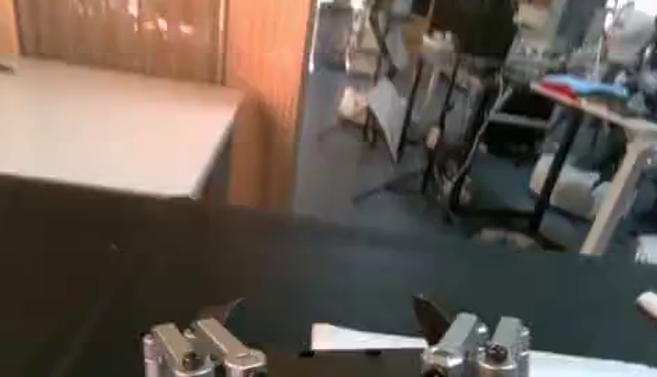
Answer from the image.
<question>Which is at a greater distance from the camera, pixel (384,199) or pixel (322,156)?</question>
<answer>Pixel (322,156) is the farther one.</answer>
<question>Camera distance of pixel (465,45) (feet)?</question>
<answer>About 8 feet from the camera.</answer>
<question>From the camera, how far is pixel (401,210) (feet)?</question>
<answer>Maybe 8 feet.</answer>
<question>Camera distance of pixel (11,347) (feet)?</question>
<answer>1 foot from the camera.</answer>
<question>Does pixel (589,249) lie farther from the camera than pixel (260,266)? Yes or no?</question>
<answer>Yes</answer>
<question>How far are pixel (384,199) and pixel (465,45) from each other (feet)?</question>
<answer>Approximately 3 feet.</answer>
